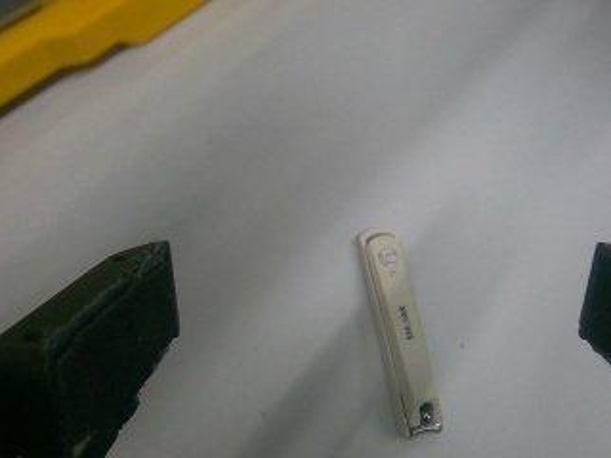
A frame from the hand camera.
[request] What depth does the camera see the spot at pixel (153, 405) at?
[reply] In camera coordinates, the spot at pixel (153, 405) has a depth of 13.6 centimeters.
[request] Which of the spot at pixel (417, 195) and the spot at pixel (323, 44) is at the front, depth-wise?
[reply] The spot at pixel (417, 195) and the spot at pixel (323, 44) differ in depth, and the closer of them is the spot at pixel (417, 195).
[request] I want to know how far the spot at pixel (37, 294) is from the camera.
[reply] In camera coordinates, the spot at pixel (37, 294) has a depth of 14.7 centimeters.
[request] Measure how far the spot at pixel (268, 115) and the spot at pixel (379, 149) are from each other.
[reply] From the spot at pixel (268, 115) to the spot at pixel (379, 149) it is 5.0 centimeters.
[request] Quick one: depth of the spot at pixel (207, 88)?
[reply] The estimated depth of the spot at pixel (207, 88) from the camera is 18.2 centimeters.
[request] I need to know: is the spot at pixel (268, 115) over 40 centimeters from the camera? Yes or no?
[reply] No
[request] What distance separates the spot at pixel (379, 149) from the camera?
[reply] The depth of the spot at pixel (379, 149) is 17.7 centimeters.
